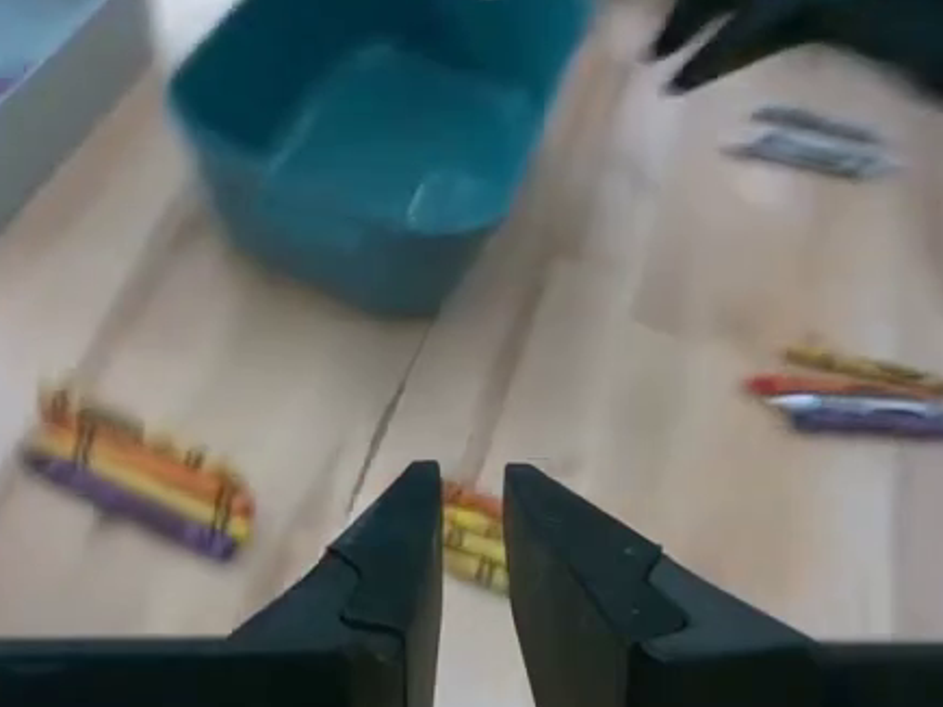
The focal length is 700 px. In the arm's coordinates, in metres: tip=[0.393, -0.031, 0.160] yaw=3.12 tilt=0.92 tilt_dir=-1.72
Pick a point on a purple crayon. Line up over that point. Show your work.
Purple crayon: at (113, 497)
Where the gripper would land: (365, 672)
Error right in the image: about -0.097 m
Error up in the image: about 0.057 m
Image right, in the arm's axes = (cos(yaw), sin(yaw)) = (cos(3.12), sin(3.12)) = (-1.000, 0.022)
Image up, in the arm's axes = (-sin(yaw), cos(yaw)) = (-0.022, -1.000)
Move = error right * image right + error up * image up = -0.097 * (-1.000, 0.022) + 0.057 * (-0.022, -1.000) = (0.096, -0.059) m
Target = tip + move = (0.393, -0.031) + (0.096, -0.059) = (0.489, -0.090) m
Distance to move = sqrt(0.096^2 + (-0.059)^2) = 0.113 m
Lined up before the move (within 0.02 m)? 0.113 >= 0.02, so no
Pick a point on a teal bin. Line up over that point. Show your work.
Teal bin: at (365, 90)
Where the gripper would land: (365, 672)
Error right in the image: about -0.014 m
Error up in the image: about 0.303 m
Image right, in the arm's axes = (cos(yaw), sin(yaw)) = (cos(3.12), sin(3.12)) = (-1.000, 0.022)
Image up, in the arm's axes = (-sin(yaw), cos(yaw)) = (-0.022, -1.000)
Move = error right * image right + error up * image up = -0.014 * (-1.000, 0.022) + 0.303 * (-0.022, -1.000) = (0.007, -0.303) m
Target = tip + move = (0.393, -0.031) + (0.007, -0.303) = (0.400, -0.334) m
Distance to move = sqrt(0.007^2 + (-0.303)^2) = 0.303 m
Lined up before the move (within 0.02 m)? 0.303 >= 0.02, so no
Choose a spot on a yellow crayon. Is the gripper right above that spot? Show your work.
Yellow crayon: at (811, 356)
Where the gripper would land: (365, 672)
Error right in the image: about 0.214 m
Error up in the image: about 0.148 m
Image right, in the arm's axes = (cos(yaw), sin(yaw)) = (cos(3.12), sin(3.12)) = (-1.000, 0.022)
Image up, in the arm's axes = (-sin(yaw), cos(yaw)) = (-0.022, -1.000)
Move = error right * image right + error up * image up = 0.214 * (-1.000, 0.022) + 0.148 * (-0.022, -1.000) = (-0.217, -0.143) m
Target = tip + move = (0.393, -0.031) + (-0.217, -0.143) = (0.176, -0.174) m
Distance to move = sqrt((-0.217)^2 + (-0.143)^2) = 0.260 m
Lined up (within 0.02 m)? 0.260 >= 0.02, so no
